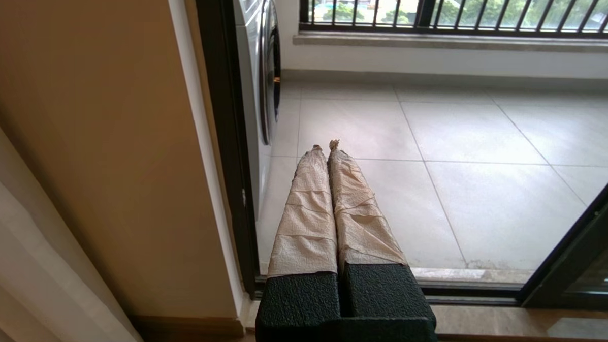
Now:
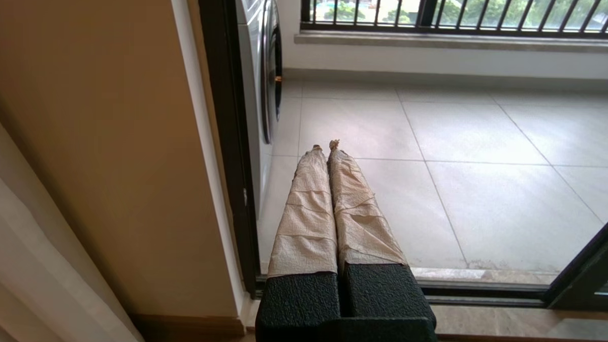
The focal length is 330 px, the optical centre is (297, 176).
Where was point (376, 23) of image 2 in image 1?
[374, 24]
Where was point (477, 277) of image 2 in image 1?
[476, 277]
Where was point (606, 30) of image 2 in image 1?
[604, 30]
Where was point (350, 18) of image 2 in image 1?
[349, 19]
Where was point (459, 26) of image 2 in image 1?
[457, 26]
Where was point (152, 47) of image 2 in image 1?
[149, 48]
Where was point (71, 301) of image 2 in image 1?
[70, 303]
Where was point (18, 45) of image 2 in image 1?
[16, 48]
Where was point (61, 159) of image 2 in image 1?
[60, 161]
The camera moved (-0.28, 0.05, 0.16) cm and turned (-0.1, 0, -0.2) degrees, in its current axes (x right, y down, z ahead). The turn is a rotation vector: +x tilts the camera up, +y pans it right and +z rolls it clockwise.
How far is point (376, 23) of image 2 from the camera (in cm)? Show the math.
In image 1: (374, 24)
Lens distortion: small
Without the rotation = (374, 24) rotated by (0.1, 0, 0.2) degrees = (375, 24)
Disparity in x = 375 - 376 = -1 px, too small to triangulate
Depth ≈ 201.8 cm
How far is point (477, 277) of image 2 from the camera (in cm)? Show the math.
In image 1: (476, 277)
Lens distortion: small
Without the rotation = (476, 277) rotated by (0.1, 0, 0.2) degrees = (476, 277)
Disparity in x = 476 - 477 = -1 px, too small to triangulate
Depth ≈ 107.8 cm
